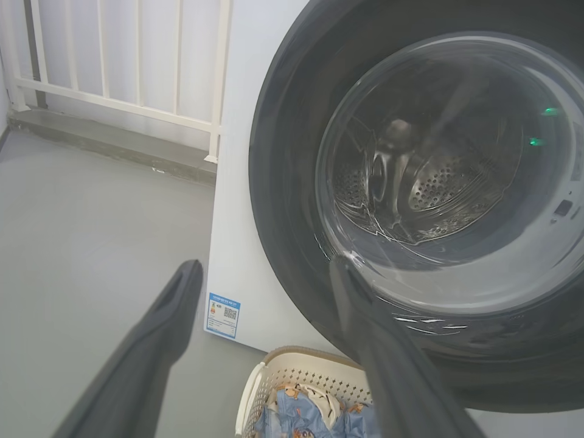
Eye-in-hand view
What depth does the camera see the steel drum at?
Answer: Looks like 17.5 inches.
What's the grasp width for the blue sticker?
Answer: The blue sticker: about 2.7 inches.
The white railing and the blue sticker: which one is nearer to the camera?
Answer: Going with the blue sticker.
